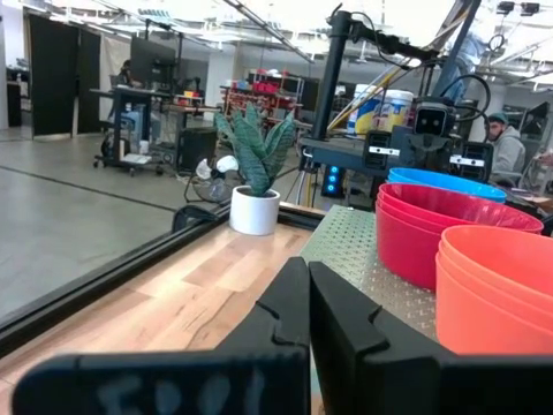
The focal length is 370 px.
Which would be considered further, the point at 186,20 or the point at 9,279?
the point at 186,20

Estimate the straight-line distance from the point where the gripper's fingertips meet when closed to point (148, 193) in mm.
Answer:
2913

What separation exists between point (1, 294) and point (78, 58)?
300.8 centimetres

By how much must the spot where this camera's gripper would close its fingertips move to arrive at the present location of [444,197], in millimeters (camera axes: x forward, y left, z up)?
(263, -157, 30)

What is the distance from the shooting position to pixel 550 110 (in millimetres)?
3738

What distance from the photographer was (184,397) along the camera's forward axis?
36 millimetres

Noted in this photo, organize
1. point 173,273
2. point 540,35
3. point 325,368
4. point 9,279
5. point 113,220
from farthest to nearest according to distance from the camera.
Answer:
point 540,35
point 113,220
point 9,279
point 173,273
point 325,368

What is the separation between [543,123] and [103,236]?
3.944m

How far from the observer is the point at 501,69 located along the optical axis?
3795 mm

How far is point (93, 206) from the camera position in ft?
8.072

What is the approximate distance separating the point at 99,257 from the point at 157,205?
0.780 metres

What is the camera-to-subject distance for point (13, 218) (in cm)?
211.9

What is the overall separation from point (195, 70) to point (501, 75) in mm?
3249

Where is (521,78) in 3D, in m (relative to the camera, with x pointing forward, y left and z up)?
(3.708, -2.453, 1.286)

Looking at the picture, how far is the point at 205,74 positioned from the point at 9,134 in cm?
204.7

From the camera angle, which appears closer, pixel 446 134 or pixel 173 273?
pixel 173 273

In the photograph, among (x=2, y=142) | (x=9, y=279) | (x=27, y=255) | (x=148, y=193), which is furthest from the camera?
(x=2, y=142)

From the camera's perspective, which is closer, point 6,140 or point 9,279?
point 9,279

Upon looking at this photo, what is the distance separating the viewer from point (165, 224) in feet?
7.928

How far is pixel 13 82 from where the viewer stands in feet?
12.822

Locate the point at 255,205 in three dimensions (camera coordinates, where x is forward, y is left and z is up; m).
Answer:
(0.606, 0.035, 0.003)

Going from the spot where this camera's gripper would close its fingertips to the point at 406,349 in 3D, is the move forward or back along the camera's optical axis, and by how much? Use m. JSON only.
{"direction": "back", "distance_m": 0.051}

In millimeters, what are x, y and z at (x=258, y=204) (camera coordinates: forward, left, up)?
(607, 29, 4)

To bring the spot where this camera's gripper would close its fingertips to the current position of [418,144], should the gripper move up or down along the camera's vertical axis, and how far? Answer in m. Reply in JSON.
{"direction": "up", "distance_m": 0.114}

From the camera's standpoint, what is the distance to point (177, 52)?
13.283 feet

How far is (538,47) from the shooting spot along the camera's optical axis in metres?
3.665
